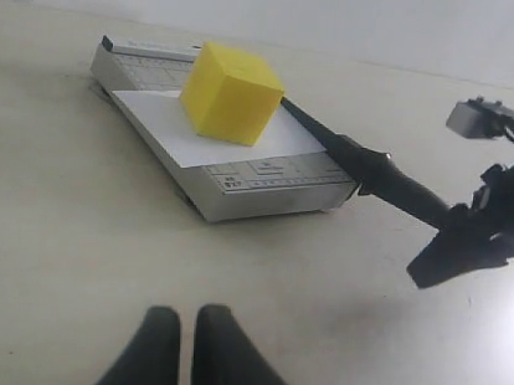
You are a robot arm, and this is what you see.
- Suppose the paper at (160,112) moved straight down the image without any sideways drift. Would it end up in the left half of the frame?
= yes
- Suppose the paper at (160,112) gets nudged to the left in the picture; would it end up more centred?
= no
